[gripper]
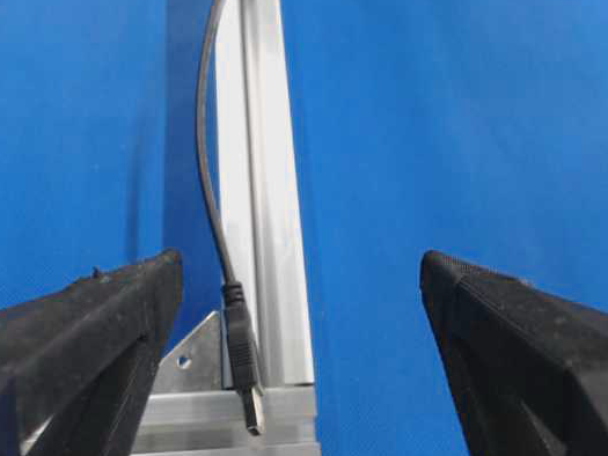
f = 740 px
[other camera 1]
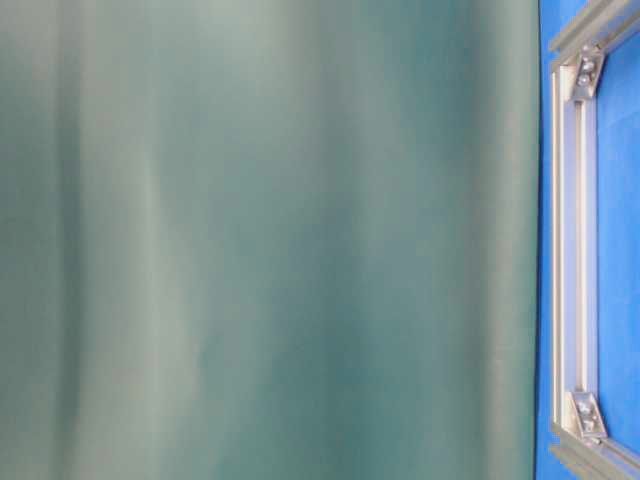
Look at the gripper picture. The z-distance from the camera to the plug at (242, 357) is 21.2 centimetres.
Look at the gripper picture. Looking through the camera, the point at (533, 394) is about 9.5 centimetres away.
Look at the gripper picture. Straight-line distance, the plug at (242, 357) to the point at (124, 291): 10.1 centimetres.
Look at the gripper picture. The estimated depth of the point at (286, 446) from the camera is 21.6 centimetres.
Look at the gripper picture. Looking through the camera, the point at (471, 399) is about 13.0 centimetres away.
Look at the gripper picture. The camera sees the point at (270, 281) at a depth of 24.5 centimetres.
